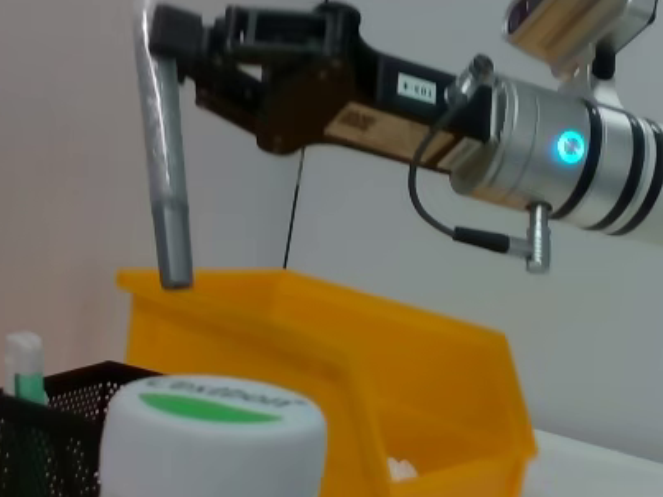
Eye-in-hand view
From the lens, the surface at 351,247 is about 97.1 cm away.
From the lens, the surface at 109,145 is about 70.7 cm away.
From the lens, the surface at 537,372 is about 89.8 cm away.
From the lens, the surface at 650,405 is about 85.5 cm away.
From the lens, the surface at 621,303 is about 86.4 cm away.
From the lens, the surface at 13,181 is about 62.7 cm away.
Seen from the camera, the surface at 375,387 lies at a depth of 64.3 cm.
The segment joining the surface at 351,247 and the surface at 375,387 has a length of 34.1 cm.
